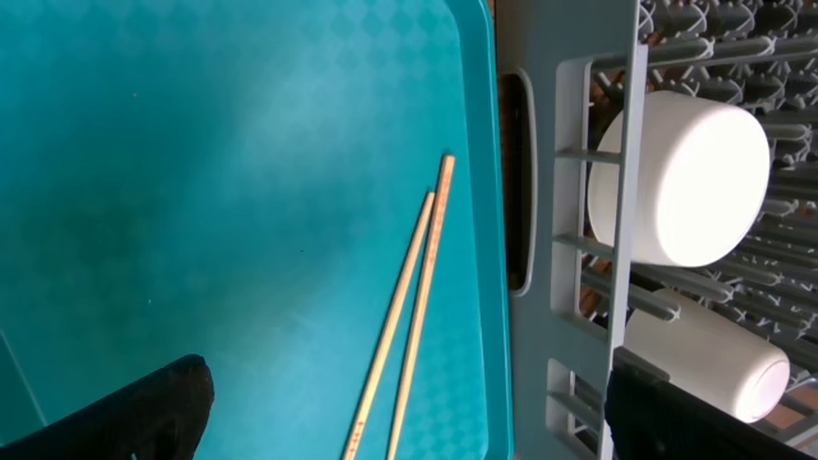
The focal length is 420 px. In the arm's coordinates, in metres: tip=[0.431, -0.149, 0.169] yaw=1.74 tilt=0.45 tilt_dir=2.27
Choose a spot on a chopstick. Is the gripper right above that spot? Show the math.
Chopstick: at (393, 317)
Where the gripper would land: (300, 223)
Error right in the picture ≈ 0.059 m
Error up in the picture ≈ -0.070 m
Picture right, in the arm's axes = (cos(yaw), sin(yaw)) = (cos(1.74), sin(1.74)) = (-0.168, 0.986)
Picture up, in the arm's axes = (-sin(yaw), cos(yaw)) = (-0.986, -0.168)
Move = error right · picture right + error up · picture up = 0.059 · (-0.168, 0.986) + (-0.070) · (-0.986, -0.168) = (0.059, 0.070) m
New position = tip + move = (0.431, -0.149) + (0.059, 0.070) = (0.490, -0.079) m
Length of the move = √(0.059² + 0.070²) = 0.092 m
Lined up (within 0.02 m)? 0.092 ≥ 0.02, so no
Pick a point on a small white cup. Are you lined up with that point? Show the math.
Small white cup: at (706, 151)
Where the gripper would land: (300, 223)
Error right in the picture ≈ 0.210 m
Error up in the picture ≈ 0.047 m
Picture right, in the arm's axes = (cos(yaw), sin(yaw)) = (cos(1.74), sin(1.74)) = (-0.168, 0.986)
Picture up, in the arm's axes = (-sin(yaw), cos(yaw)) = (-0.986, -0.168)
Move = error right · picture right + error up · picture up = 0.210 · (-0.168, 0.986) + 0.047 · (-0.986, -0.168) = (-0.082, 0.199) m
New position = tip + move = (0.431, -0.149) + (-0.082, 0.199) = (0.349, 0.050) m
Length of the move = √((-0.082)² + 0.199²) = 0.215 m
Lined up (within 0.02 m)? 0.215 ≥ 0.02, so no
